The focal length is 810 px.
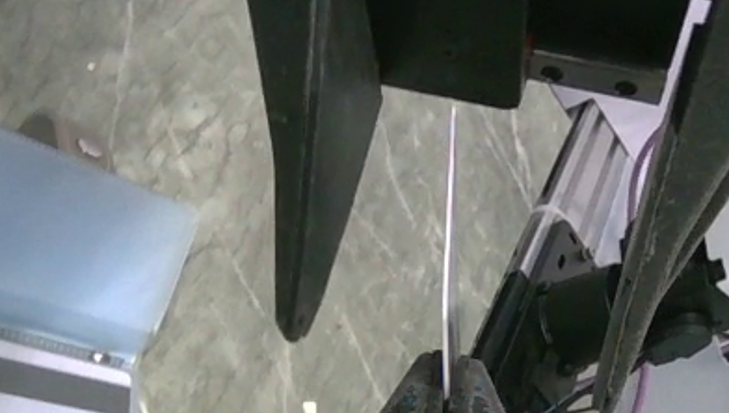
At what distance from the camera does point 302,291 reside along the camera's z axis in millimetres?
185

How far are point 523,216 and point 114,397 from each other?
0.367 m

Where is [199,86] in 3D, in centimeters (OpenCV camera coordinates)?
(-7.8, -5.8, 41.7)

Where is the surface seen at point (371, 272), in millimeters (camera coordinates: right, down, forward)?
(5, 38, 455)

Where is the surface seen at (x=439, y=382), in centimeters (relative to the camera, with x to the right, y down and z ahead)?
(1.2, 2.7, 12.3)

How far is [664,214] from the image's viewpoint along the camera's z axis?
0.153m

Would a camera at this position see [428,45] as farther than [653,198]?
Yes

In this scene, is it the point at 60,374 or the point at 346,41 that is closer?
the point at 346,41

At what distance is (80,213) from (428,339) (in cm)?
22.9

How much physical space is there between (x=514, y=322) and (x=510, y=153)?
0.152 m

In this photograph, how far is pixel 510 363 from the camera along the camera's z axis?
50.3cm

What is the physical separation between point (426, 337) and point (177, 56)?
202mm

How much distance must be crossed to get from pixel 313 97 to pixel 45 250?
0.534 ft

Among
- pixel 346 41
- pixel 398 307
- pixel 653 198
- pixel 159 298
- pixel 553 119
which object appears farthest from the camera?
pixel 553 119

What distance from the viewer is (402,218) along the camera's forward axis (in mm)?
492

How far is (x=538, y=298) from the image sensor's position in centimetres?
54.5

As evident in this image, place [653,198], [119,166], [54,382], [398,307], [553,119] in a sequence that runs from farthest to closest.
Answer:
[553,119] → [398,307] → [119,166] → [54,382] → [653,198]

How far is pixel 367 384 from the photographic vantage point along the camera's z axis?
42.2 cm

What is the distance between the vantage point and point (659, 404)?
2.158 ft

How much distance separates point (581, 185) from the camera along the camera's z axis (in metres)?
0.682

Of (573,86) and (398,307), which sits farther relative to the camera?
(398,307)

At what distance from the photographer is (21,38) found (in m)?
0.357

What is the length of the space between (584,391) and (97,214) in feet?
1.190
